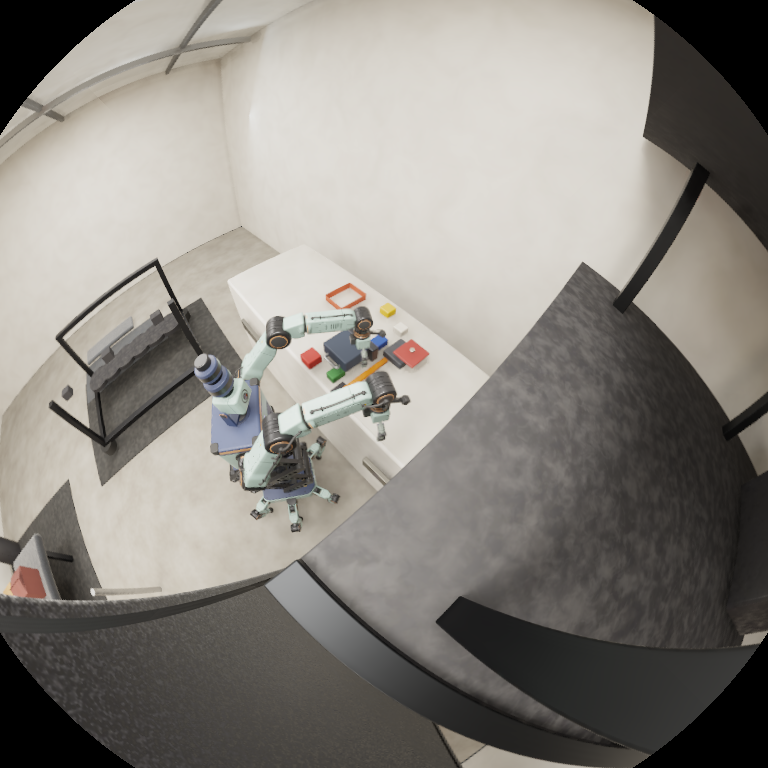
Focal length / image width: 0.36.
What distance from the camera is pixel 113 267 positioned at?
104.53 inches

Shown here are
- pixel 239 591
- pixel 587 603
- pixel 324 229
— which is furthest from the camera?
pixel 324 229

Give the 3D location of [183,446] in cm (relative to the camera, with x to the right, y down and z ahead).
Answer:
(-180.2, 56.2, 198.1)

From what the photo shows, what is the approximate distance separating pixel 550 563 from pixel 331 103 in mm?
2888

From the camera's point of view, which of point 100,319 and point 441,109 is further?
point 100,319

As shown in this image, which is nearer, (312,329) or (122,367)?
(312,329)

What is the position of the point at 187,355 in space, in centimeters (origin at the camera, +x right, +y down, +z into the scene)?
(-215.7, -31.3, 248.7)

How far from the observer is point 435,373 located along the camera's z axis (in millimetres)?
1525

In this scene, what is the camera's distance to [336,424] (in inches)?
65.14

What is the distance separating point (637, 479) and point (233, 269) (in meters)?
4.49

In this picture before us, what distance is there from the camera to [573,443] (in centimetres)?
49.3

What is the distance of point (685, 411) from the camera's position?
1.928 feet

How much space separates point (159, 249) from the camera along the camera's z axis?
125.92 inches

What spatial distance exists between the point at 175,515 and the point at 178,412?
3.218 ft

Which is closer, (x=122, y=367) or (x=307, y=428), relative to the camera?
(x=307, y=428)

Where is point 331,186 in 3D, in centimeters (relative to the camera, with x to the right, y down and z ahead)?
(-48.4, -182.2, 206.1)

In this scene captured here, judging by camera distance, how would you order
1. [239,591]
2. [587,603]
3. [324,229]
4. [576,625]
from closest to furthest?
1. [576,625]
2. [587,603]
3. [239,591]
4. [324,229]

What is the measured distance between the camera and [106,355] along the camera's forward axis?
4.536 ft

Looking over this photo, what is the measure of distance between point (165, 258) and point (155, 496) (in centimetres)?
404.3

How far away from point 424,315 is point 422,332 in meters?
0.67

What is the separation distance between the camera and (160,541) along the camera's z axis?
58.75 inches

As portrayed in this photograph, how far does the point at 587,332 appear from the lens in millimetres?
708

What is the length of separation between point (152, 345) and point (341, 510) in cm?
257.6
